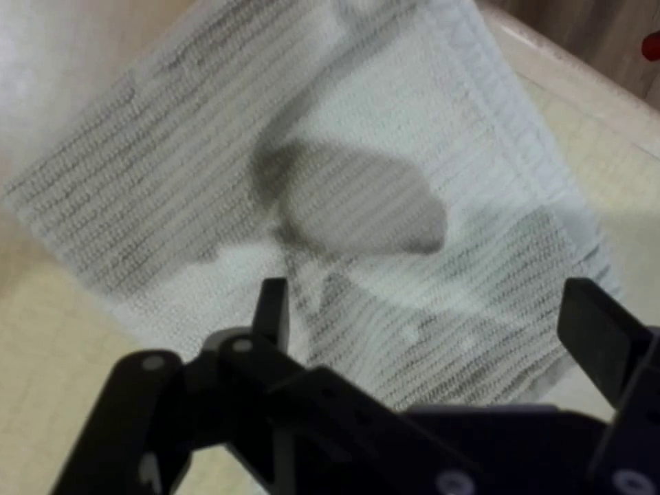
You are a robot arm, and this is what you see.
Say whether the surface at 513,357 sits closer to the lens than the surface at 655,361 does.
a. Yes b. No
b
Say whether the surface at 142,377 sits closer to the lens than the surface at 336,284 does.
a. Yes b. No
a
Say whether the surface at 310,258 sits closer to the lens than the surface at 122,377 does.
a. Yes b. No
b
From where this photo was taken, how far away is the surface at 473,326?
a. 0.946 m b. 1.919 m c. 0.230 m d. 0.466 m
c
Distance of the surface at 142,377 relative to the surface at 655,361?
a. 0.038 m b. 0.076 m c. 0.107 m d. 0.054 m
c
